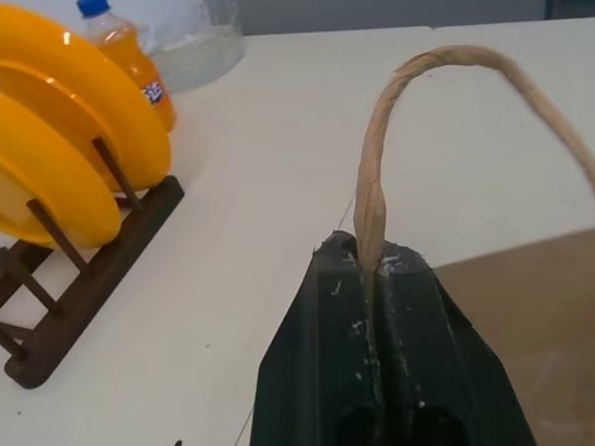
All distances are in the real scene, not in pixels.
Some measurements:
Q: What is the distance between point x=143, y=75 and point x=85, y=74, measured point to point? A rough figure will do. Tell me briefly.
A: Around 18cm.
Q: What's the range from the camera to point x=282, y=357? A rough figure will do. Tell me briefly.
A: About 7cm.
Q: Estimate the real-world distance between point x=282, y=357 and point x=172, y=114. A rough figure will do. Tell me briefly.
A: Somewhere around 53cm.
Q: Please tell me the depth of point x=432, y=336 as seen from the camera. A rough figure will do. Tell me briefly.
A: 6cm.
